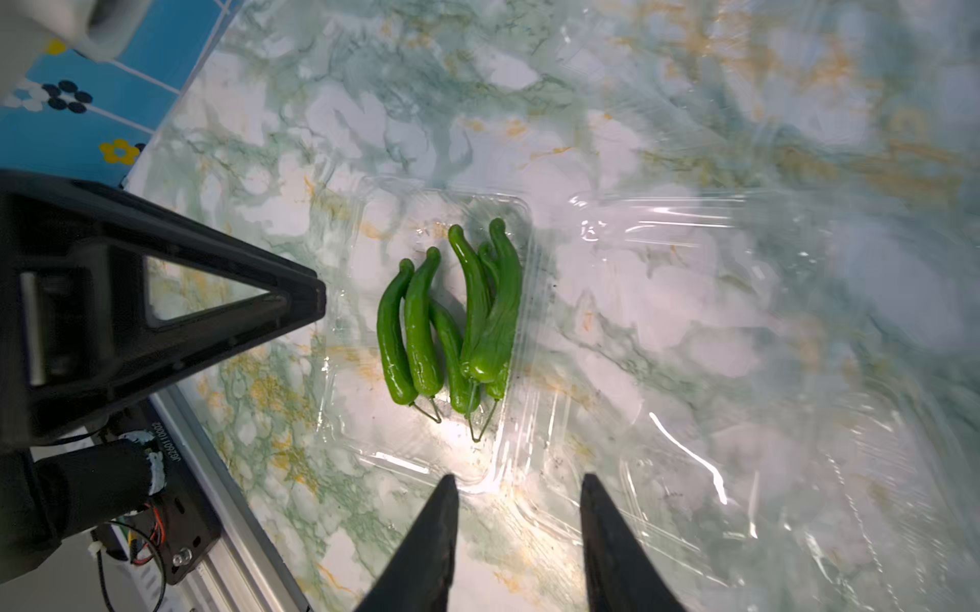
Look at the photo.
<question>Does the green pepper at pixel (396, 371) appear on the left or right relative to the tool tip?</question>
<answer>left</answer>
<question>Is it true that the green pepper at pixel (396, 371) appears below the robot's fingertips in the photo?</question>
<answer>no</answer>
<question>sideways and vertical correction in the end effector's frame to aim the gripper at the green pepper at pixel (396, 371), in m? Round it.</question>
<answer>left: 0.08 m, down: 0.07 m</answer>
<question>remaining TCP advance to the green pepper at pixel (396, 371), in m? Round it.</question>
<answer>0.14 m</answer>
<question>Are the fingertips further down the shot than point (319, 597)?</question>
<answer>no</answer>
